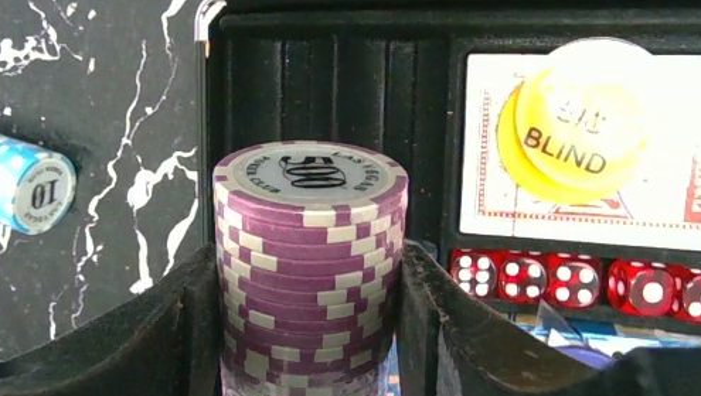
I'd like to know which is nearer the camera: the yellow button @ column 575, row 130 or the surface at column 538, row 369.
The surface at column 538, row 369
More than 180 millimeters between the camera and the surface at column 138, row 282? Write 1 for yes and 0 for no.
1
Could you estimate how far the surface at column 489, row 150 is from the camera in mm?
222 millimeters
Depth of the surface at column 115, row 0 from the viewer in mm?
281 millimeters
